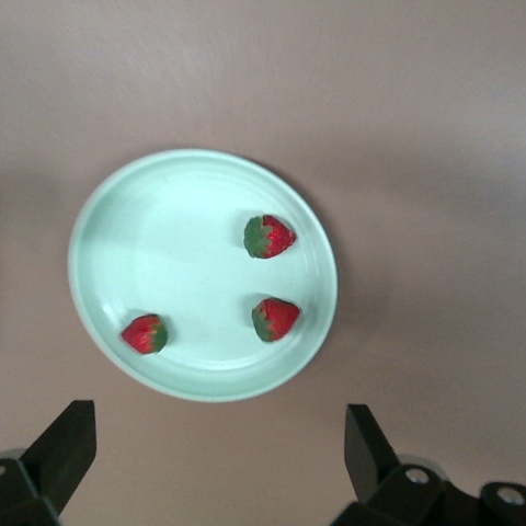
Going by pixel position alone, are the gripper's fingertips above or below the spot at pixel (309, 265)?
Below
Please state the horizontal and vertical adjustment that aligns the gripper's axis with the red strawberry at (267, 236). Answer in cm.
Right by 2.4 cm, up by 7.2 cm
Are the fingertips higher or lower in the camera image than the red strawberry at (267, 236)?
Lower
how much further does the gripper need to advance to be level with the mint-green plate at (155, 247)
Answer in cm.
17.0 cm
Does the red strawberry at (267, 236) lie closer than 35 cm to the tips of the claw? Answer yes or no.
Yes
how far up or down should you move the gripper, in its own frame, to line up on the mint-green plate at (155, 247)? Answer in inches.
Up by 2.5 in
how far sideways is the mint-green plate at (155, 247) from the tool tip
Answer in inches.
Left by 2.4 in
